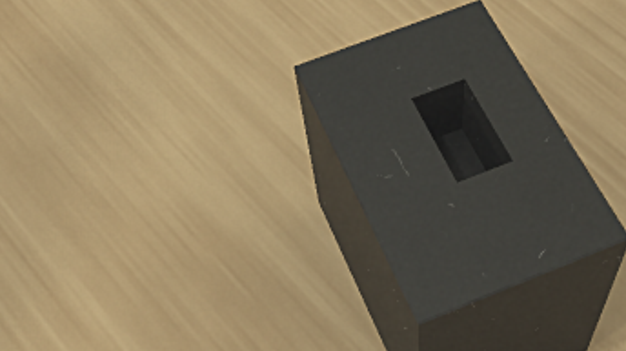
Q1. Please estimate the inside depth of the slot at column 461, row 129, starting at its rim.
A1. approx. 21 millimeters

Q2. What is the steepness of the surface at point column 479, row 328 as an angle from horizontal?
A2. approx. 90 deg

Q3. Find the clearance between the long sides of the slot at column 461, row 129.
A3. approx. 14 millimeters

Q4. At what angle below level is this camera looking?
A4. approx. 58 deg

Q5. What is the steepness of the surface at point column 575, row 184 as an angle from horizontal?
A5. approx. 0 deg

